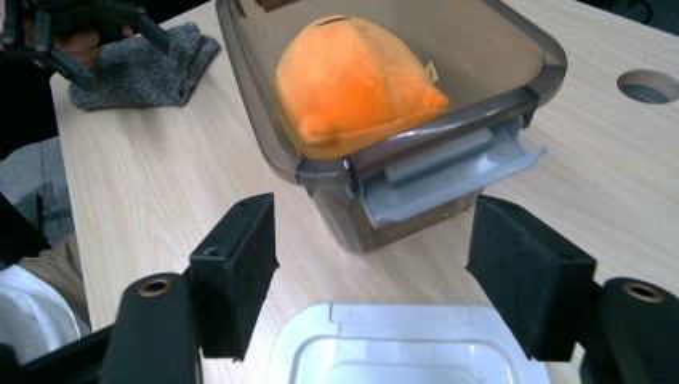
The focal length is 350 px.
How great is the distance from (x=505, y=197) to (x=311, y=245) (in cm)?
16.0

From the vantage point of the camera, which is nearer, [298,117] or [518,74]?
[518,74]

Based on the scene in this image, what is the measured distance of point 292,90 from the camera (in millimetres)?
247

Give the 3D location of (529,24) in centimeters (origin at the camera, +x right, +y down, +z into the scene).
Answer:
(10.7, -9.4, 19.4)

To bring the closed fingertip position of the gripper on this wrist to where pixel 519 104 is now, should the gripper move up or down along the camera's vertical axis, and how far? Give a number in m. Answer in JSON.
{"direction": "up", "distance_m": 0.048}

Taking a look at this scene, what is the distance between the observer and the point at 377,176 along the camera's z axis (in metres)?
0.17

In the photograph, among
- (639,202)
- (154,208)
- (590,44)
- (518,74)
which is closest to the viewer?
(518,74)

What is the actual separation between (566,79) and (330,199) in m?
0.29

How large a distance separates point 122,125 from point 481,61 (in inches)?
15.82

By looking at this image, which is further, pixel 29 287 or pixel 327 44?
pixel 29 287

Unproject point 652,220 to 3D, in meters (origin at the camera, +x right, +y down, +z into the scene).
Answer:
(0.225, 0.020, 0.249)

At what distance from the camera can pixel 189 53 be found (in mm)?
435

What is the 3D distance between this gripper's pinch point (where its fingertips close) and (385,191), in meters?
0.06

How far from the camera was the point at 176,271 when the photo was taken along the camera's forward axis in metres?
0.29

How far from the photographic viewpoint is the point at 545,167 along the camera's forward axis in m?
0.29

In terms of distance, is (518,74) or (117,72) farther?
(117,72)

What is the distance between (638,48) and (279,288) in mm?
421

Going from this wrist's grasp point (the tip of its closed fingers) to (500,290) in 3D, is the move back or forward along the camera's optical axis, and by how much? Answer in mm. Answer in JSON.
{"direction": "back", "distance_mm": 26}

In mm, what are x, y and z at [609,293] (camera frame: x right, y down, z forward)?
(49, 19, 63)

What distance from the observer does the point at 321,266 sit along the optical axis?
0.886 ft

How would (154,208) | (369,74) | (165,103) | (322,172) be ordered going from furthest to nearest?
(165,103) → (154,208) → (369,74) → (322,172)

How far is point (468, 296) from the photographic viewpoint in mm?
239

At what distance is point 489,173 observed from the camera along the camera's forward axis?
6.50 inches

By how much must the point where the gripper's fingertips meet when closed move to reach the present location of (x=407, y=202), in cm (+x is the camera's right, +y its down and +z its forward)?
(2.4, -0.1, 5.5)

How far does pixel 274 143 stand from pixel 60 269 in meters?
0.40

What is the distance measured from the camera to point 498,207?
90 mm

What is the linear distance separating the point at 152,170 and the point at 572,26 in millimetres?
487
